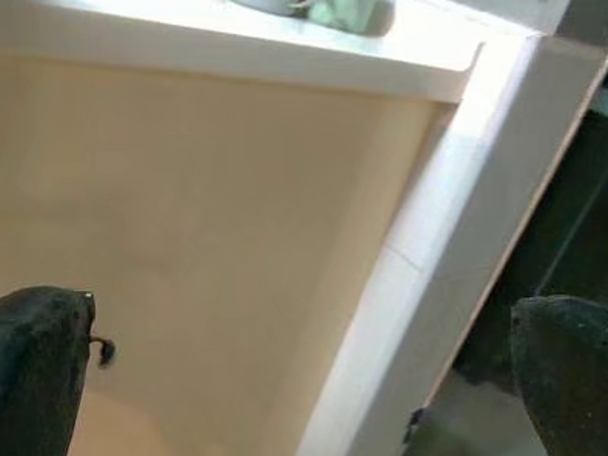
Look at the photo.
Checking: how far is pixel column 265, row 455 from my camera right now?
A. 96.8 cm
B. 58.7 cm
A
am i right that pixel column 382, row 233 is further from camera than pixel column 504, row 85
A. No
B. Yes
B
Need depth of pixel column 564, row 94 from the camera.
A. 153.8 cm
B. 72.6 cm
B
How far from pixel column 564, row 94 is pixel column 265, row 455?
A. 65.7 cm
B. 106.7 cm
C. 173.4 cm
A
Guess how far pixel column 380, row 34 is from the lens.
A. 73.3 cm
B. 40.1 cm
A
